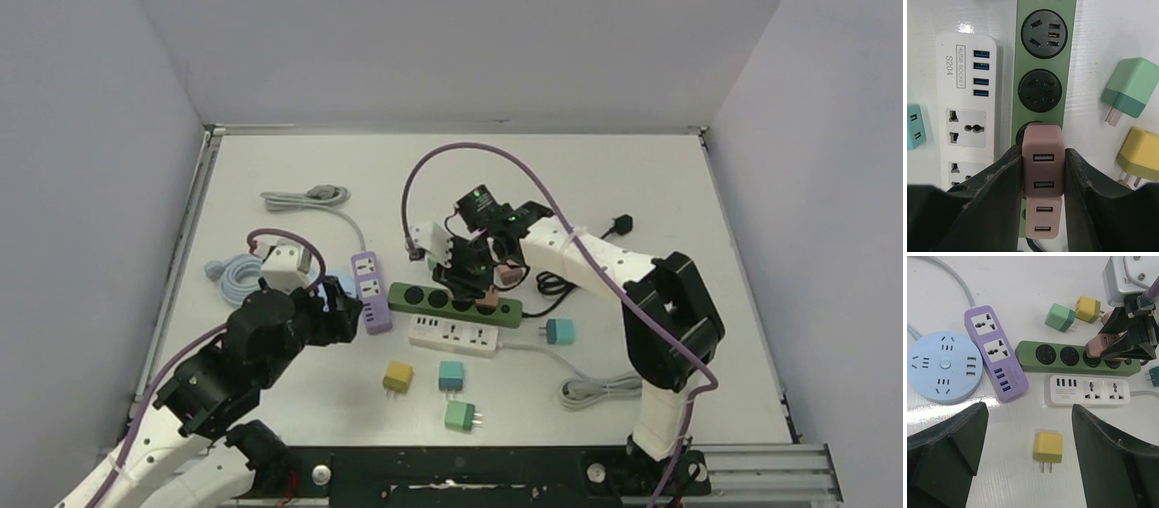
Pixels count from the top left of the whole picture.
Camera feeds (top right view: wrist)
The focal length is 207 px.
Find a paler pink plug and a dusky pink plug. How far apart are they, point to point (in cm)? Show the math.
Paler pink plug: at (1044, 217), depth ≈ 15.0 cm
Dusky pink plug: at (1044, 160), depth ≈ 12.4 cm
Difference in the image plane ≈ 4.7 cm
Depth difference = 15.0 - 12.4 = 2.6 cm
Distance = √(difference in the image plane² + depth difference²) = √(4.7² + 2.6²) = 5.4 cm
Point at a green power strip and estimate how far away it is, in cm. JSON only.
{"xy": [1044, 63], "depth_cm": 16.8}
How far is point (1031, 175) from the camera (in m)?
0.126
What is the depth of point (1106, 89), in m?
0.198
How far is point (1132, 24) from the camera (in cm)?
18.9
